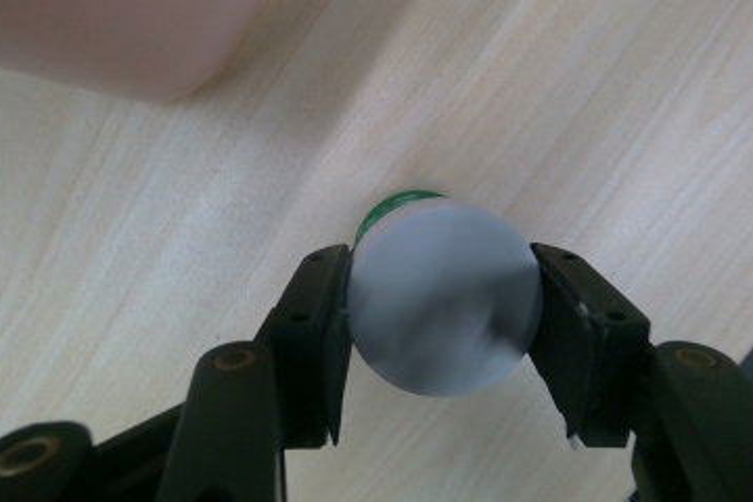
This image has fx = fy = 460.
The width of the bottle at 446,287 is 4 centimetres.
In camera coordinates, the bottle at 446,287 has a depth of 9 centimetres.
